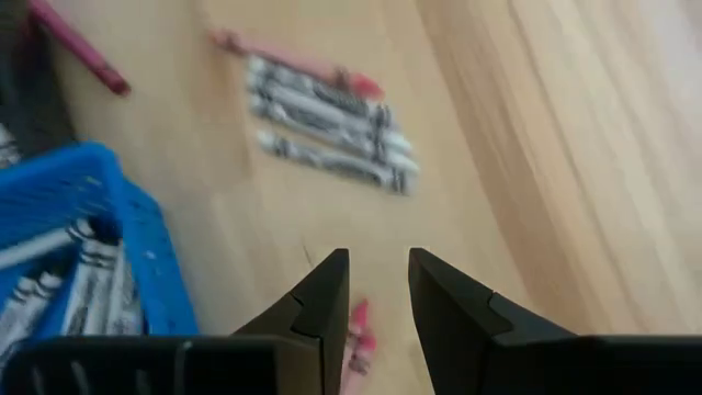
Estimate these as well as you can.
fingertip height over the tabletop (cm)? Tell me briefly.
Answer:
To bring its tips level with the tabletop, the hand must descend 6.9 centimeters.
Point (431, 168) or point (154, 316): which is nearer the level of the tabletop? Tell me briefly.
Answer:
The one that's lower is point (431, 168).
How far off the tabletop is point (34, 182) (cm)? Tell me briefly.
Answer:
Point (34, 182) is 5.1 centimeters above the tabletop.
